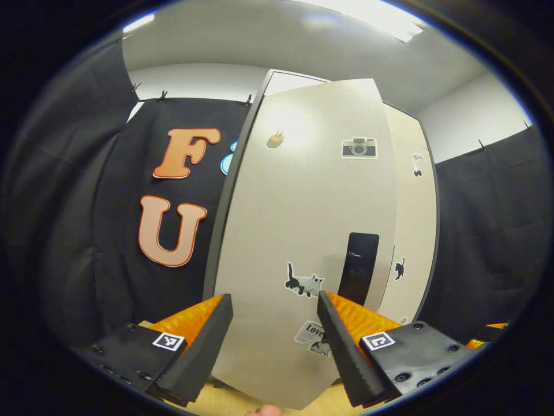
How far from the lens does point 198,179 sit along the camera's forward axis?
719 millimetres

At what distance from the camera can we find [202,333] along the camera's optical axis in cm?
7.7

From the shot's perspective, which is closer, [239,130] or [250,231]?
[250,231]

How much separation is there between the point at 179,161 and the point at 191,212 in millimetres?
265

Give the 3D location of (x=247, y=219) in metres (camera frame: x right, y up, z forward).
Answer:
(-0.046, -0.020, 0.286)

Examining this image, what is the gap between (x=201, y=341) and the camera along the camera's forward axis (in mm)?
68

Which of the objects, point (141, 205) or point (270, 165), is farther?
point (141, 205)

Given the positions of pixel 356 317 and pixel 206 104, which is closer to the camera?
pixel 356 317

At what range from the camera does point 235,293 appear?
25.6 centimetres

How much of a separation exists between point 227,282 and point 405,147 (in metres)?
0.539

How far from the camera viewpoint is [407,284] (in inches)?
12.11

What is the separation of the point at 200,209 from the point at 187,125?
0.497 metres

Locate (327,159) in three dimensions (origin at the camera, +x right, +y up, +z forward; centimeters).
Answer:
(7.4, 8.1, 25.6)

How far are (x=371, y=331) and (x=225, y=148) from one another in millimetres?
873

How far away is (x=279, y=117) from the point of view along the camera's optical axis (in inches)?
12.74

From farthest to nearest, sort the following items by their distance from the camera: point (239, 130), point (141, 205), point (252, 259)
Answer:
point (239, 130)
point (141, 205)
point (252, 259)

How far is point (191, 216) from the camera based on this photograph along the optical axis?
0.682m

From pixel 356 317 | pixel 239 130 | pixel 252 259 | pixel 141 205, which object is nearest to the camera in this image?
pixel 356 317

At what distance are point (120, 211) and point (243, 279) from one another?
0.691m

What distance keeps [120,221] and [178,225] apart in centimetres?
28.2

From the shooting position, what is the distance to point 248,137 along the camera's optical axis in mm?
336

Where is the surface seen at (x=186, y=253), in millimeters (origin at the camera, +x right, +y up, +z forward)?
(-362, -208, 657)

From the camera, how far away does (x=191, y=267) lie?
2.155ft
